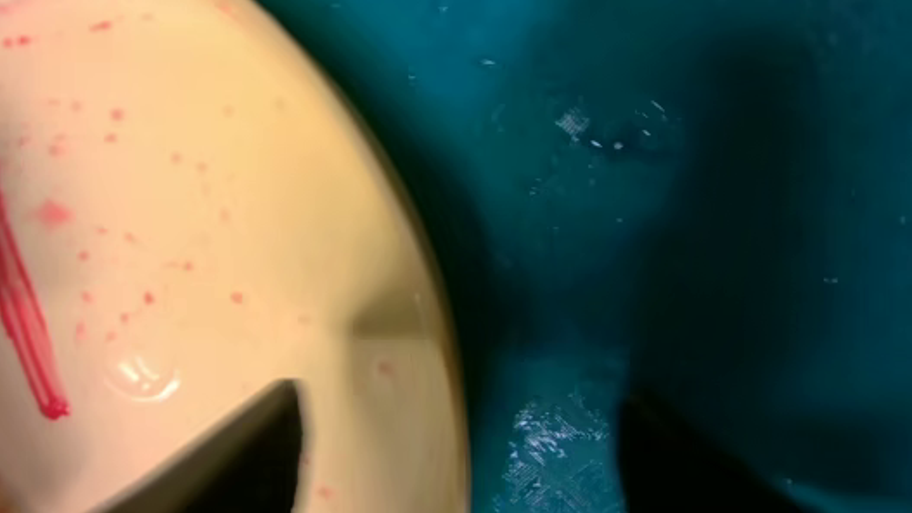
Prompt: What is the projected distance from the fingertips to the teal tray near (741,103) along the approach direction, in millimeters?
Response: 7 mm

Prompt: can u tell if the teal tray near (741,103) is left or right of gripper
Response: Right

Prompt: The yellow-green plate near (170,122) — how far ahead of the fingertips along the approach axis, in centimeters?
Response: 3.5 cm

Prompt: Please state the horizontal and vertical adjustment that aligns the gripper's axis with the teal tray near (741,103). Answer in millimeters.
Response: Right: 41 mm, up: 51 mm

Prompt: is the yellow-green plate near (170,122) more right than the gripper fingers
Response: No

